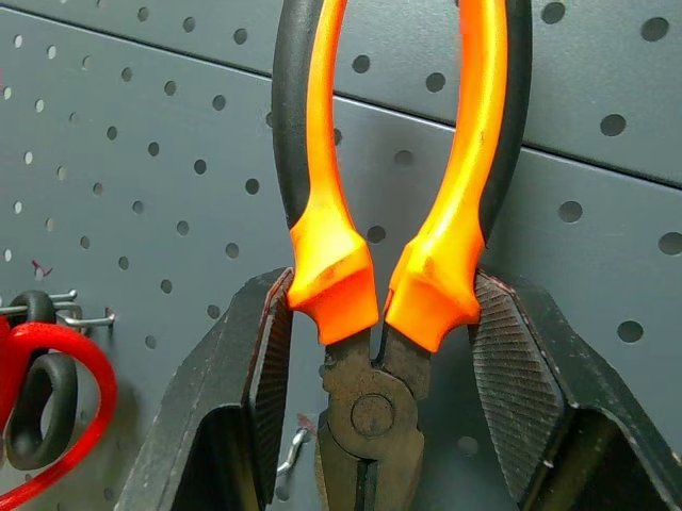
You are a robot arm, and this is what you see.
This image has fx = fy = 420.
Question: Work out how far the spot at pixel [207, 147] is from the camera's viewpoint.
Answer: 6.1 inches

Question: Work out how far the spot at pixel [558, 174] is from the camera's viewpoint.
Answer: 4.5 inches

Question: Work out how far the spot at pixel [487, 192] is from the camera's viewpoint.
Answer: 3.3 inches

